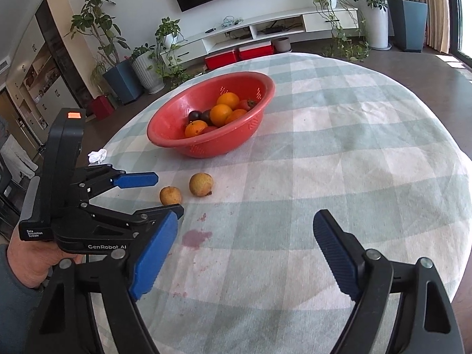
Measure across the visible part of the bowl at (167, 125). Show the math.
Actual size ≈ 16.8 cm
Edge pixels: (153, 144), (274, 90)
Size in pixels = √((274 - 153)² + (144 - 90)²) = 133 px
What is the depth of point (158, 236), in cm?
8.9
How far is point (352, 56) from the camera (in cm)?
145.8
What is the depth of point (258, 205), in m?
0.207
